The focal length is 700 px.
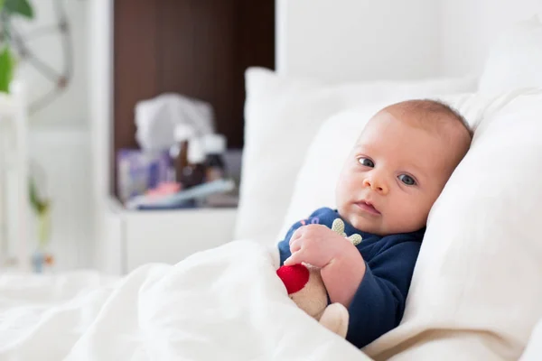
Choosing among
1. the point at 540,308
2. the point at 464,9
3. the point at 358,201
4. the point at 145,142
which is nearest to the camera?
the point at 540,308

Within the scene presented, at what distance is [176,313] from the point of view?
2.45 ft

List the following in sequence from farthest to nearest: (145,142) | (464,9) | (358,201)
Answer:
(145,142) > (464,9) > (358,201)

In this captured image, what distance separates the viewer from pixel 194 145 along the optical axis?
2205 mm

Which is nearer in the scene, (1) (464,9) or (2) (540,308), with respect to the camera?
(2) (540,308)

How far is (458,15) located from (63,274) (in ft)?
3.89

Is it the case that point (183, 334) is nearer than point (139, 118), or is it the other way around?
point (183, 334)

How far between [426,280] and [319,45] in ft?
4.16

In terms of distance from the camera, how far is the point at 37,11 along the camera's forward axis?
9.45 feet

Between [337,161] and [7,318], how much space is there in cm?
57

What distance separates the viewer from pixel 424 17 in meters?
1.94

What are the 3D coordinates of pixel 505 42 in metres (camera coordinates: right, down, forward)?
(0.39, -0.23, 1.18)

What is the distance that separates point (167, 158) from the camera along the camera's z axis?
242 centimetres

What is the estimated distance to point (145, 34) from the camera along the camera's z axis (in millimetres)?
2607

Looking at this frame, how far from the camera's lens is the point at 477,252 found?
711 millimetres

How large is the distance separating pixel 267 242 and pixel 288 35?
685 millimetres

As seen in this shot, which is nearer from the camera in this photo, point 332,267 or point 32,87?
point 332,267

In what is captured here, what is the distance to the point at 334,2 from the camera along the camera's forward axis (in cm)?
192

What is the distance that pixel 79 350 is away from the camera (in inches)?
29.4

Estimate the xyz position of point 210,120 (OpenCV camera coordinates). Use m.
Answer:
(-0.23, -0.23, 2.64)

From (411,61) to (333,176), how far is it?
0.89m

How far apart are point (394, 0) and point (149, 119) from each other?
99 cm

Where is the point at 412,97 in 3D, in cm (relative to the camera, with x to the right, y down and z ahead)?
(26, -16, 131)
